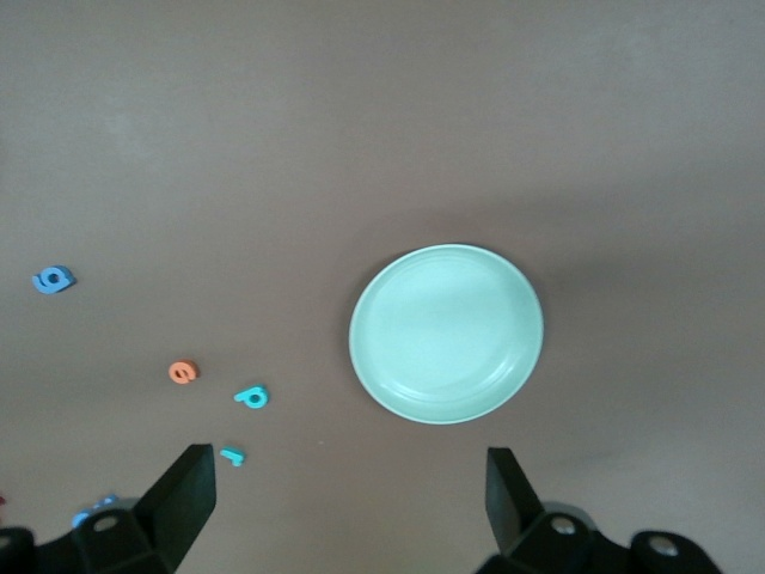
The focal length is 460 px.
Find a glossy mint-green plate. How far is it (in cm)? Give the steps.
Position in the image: (447, 328)
Edge pixels: (349, 345), (541, 323)
Apparent size = √((541 - 349)² + (345 - 323)²) = 193 px
Real size ≈ 19.9 cm
Depth = focal length · real size / apparent size = 460 · 19.9 / 193 = 47.4 cm
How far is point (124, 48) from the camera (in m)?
0.410
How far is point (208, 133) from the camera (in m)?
0.433
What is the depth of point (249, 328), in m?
0.490
